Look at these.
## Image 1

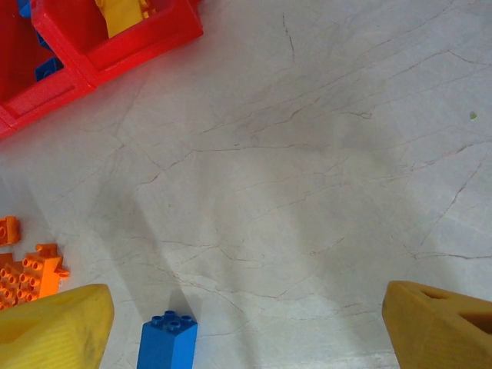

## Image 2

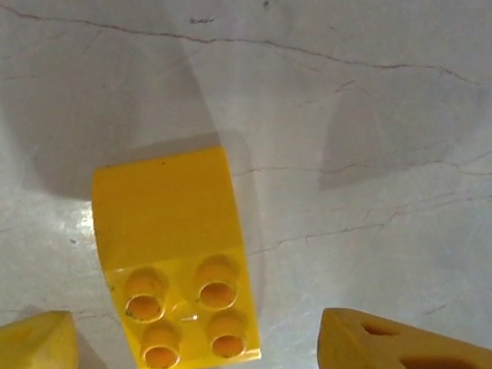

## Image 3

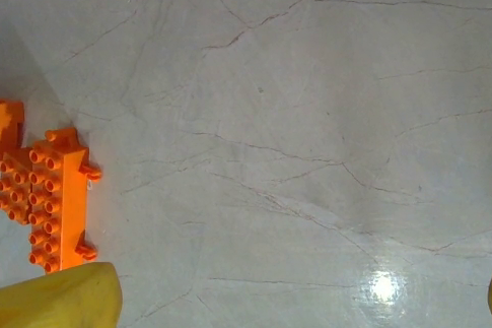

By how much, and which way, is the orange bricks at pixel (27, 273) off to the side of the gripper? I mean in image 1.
The lateral offset of the orange bricks at pixel (27, 273) from the gripper fingertips is 22.4 cm to the left.
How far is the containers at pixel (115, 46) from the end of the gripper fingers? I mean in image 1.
Straight-line range from the fingertips to the containers at pixel (115, 46): 25.3 cm.
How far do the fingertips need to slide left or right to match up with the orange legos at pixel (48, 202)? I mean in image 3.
The arm's lateral step to align the jaws with the orange legos at pixel (48, 202) is 17.3 cm to the left.
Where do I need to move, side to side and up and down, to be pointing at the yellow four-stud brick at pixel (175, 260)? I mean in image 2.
To aim the arm at the yellow four-stud brick at pixel (175, 260), jog it 0.4 cm to the left and 1.1 cm up.
